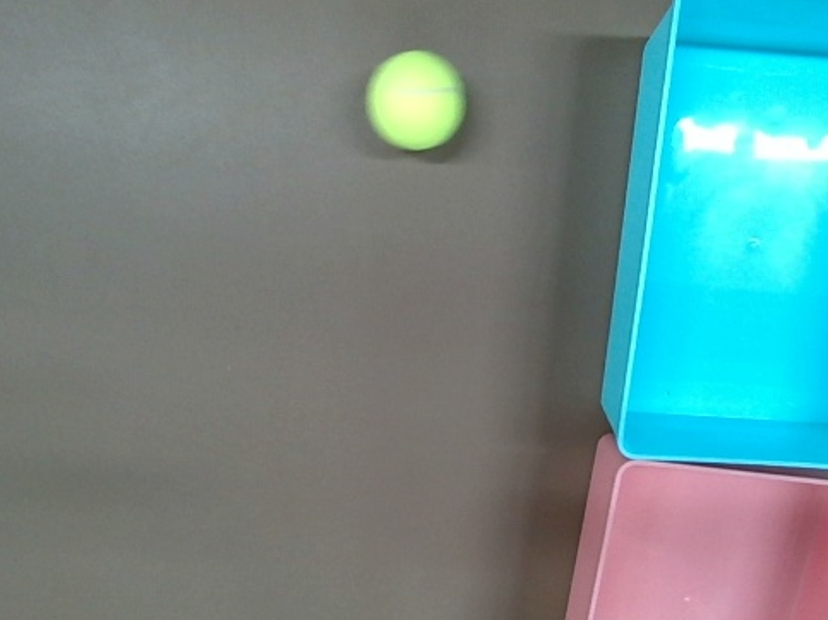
- What's the distance to the empty blue bin from the camera position? In inches, please. Number only.
= 22.0
- Any idea how wide the ball is? In inches, please. Number only.
= 2.9
- Q: distance between the empty blue bin located at (798, 254) and the ball located at (419, 100)? In inches, please. Number only.
= 13.3
